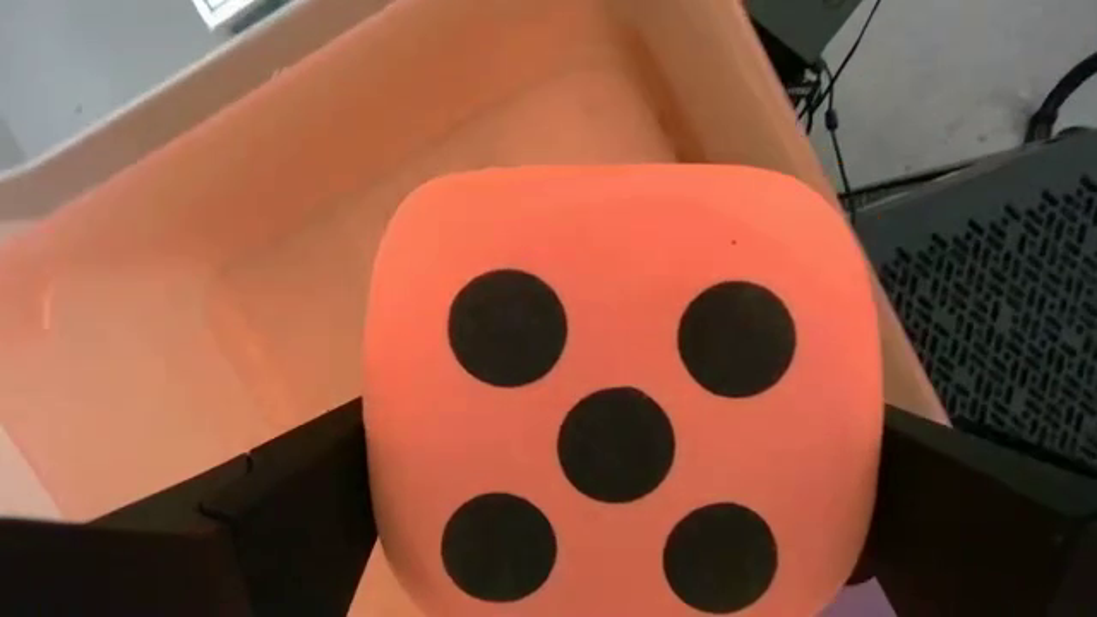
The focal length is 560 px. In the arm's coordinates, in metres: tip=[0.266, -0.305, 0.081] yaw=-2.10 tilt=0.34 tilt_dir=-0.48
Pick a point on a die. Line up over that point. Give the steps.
Die: at (626, 395)
Going straight down, the gripper lands at: (604, 405)
Error right in the image ≈ 0.000 m
Error up in the image ≈ 0.007 m
Image right, in the arm's axes = (cos(yaw), sin(yaw)) = (cos(-2.10), sin(-2.10)) = (-0.505, -0.863)
Image up, in the arm's axes = (-sin(yaw), cos(yaw)) = (0.863, -0.505)
Move = error right * image right + error up * image up = 0.000 * (-0.505, -0.863) + 0.007 * (0.863, -0.505) = (0.006, -0.004) m
Target = tip + move = (0.266, -0.305) + (0.006, -0.004) = (0.272, -0.309) m
Length of the move = sqrt(0.006^2 + (-0.004)^2) = 0.007 m
Already lined up (within 0.02 m)? 0.007 < 0.02, so yes
